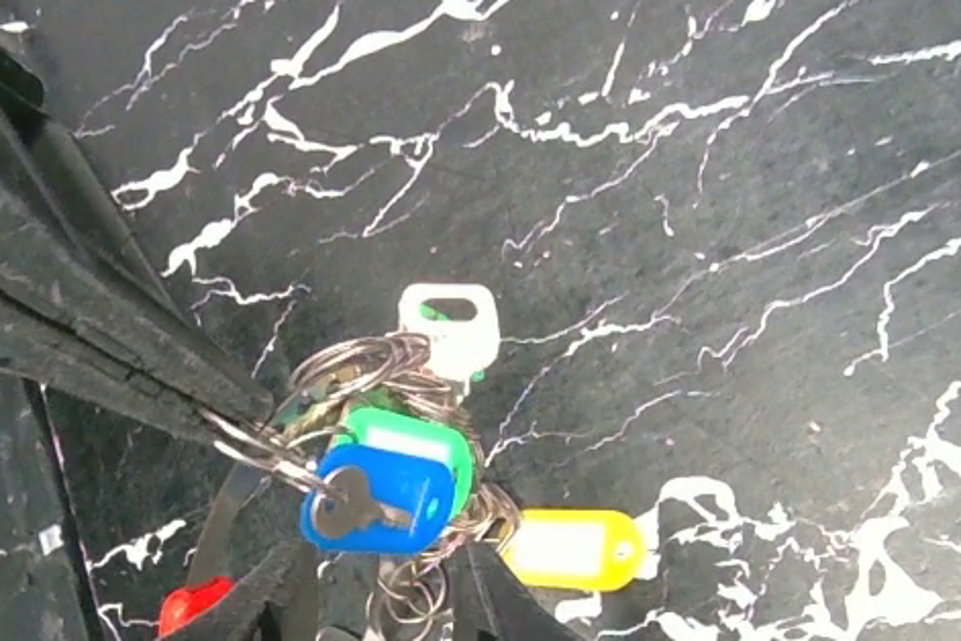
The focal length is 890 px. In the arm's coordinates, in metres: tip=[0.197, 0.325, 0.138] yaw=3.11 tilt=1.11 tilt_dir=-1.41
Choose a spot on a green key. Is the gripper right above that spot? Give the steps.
Green key: at (396, 433)
Where the gripper would land: (547, 589)
Offset right in the image ≈ -0.007 m
Offset up in the image ≈ 0.027 m
Image right, in the arm's axes = (cos(yaw), sin(yaw)) = (cos(3.11), sin(3.11)) = (-1.000, 0.032)
Image up, in the arm's axes = (-sin(yaw), cos(yaw)) = (-0.032, -1.000)
Move = offset right × image right + offset up × image up = -0.007 × (-1.000, 0.032) + 0.027 × (-0.032, -1.000) = (0.006, -0.027) m
New position = tip + move = (0.197, 0.325) + (0.006, -0.027) = (0.203, 0.298) m
Length of the move = √(0.006² + (-0.027)²) = 0.028 m
Lined up (within 0.02 m)? 0.028 ≥ 0.02, so no
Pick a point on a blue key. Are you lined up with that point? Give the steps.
Blue key: at (390, 515)
Where the gripper would land: (547, 589)
Offset right in the image ≈ -0.010 m
Offset up in the image ≈ 0.011 m
Image right, in the arm's axes = (cos(yaw), sin(yaw)) = (cos(3.11), sin(3.11)) = (-1.000, 0.032)
Image up, in the arm's axes = (-sin(yaw), cos(yaw)) = (-0.032, -1.000)
Move = offset right × image right + offset up × image up = -0.010 × (-1.000, 0.032) + 0.011 × (-0.032, -1.000) = (0.010, -0.011) m
New position = tip + move = (0.197, 0.325) + (0.010, -0.011) = (0.207, 0.314) m
Length of the move = √(0.010² + (-0.011)²) = 0.015 m
Lined up (within 0.02 m)? 0.015 < 0.02, so yes
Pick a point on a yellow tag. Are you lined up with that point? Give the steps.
Yellow tag: at (578, 548)
Where the gripper would land: (547, 589)
Offset right in the image ≈ 0.013 m
Offset up in the image ≈ 0.009 m
Image right, in the arm's axes = (cos(yaw), sin(yaw)) = (cos(3.11), sin(3.11)) = (-1.000, 0.032)
Image up, in the arm's axes = (-sin(yaw), cos(yaw)) = (-0.032, -1.000)
Move = offset right × image right + offset up × image up = 0.013 × (-1.000, 0.032) + 0.009 × (-0.032, -1.000) = (-0.013, -0.009) m
New position = tip + move = (0.197, 0.325) + (-0.013, -0.009) = (0.184, 0.316) m
Length of the move = √((-0.013)² + (-0.009)²) = 0.016 m
Lined up (within 0.02 m)? 0.016 < 0.02, so yes
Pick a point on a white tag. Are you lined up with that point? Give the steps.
White tag: at (464, 337)
Where the gripper would land: (547, 589)
Offset right in the image ≈ -0.001 m
Offset up in the image ≈ 0.055 m
Image right, in the arm's axes = (cos(yaw), sin(yaw)) = (cos(3.11), sin(3.11)) = (-1.000, 0.032)
Image up, in the arm's axes = (-sin(yaw), cos(yaw)) = (-0.032, -1.000)
Move = offset right × image right + offset up × image up = -0.001 × (-1.000, 0.032) + 0.055 × (-0.032, -1.000) = (-0.001, -0.055) m
New position = tip + move = (0.197, 0.325) + (-0.001, -0.055) = (0.196, 0.270) m
Length of the move = √((-0.001)² + (-0.055)²) = 0.055 m
Lined up (within 0.02 m)? 0.055 ≥ 0.02, so no
